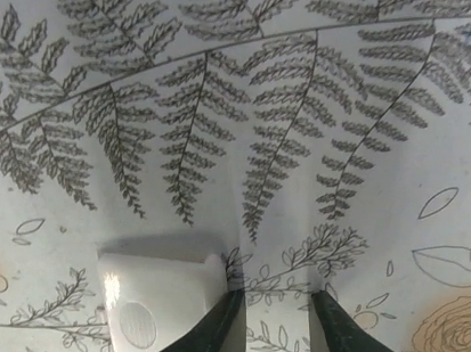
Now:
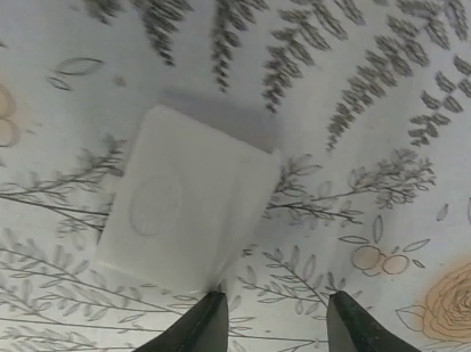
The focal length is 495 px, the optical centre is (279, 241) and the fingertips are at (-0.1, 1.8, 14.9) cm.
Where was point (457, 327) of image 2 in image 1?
out of view
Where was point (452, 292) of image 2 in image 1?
[437, 334]
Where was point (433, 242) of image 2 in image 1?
[394, 294]
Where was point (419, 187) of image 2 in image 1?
[353, 252]
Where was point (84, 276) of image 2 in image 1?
out of view
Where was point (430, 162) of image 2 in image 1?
[354, 229]
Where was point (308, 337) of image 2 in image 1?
out of view
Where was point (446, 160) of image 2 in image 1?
[369, 224]
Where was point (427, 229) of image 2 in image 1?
[381, 285]
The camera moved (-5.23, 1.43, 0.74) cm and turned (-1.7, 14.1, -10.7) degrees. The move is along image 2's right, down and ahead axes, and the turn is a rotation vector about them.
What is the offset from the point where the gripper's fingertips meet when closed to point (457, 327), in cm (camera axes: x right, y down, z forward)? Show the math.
Match in image 1: out of view, so can't triangulate
Depth ~ 17.6 cm
Right of the camera = (x - centre x) * depth / focal length = (457 - 279) * 17.6 / 495 = 6.3 cm
Down from the camera = (y - centre y) * depth / focal length = (327 - 241) * 17.6 / 495 = 3.1 cm
Offset = (right, down, depth) - fingertips = (6.3, 3.1, 17.6) - (-0.1, 1.8, 14.9) = (6.4, 1.3, 2.7) cm
If I closed now, would that point be between the fingertips? no
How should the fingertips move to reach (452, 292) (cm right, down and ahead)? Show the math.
Match in image 1: (437, 334)
Lens distortion: small
Without the rotation = (437, 334) rotated by (1.7, -14.1, 10.7) degrees = (293, 331)
Parallax in x = 293 - 452 = -159 px
Pixels from centre = 293 - 279 = 14 px
Depth = (focal length * move right - pixels from centre * move ahead) / parallax = (495 * (-5.23) - 14 * 0.74) / (-159) = (-2588.85 - 10.36) / (-159) = -2599.21 / (-159) = 16.3 cm
Right of the camera = (x - centre x) * depth / focal length = (452 - 279) * 16.3 / 495 = 5.7 cm
Down from the camera = (y - centre y) * depth / focal length = (292 - 241) * 16.3 / 495 = 1.7 cm
Offset = (right, down, depth) - fingertips = (5.7, 1.7, 16.3) - (-0.1, 1.8, 14.9) = (5.8, -0.1, 1.4) cm
If I closed now, would that point be between the fingertips? no
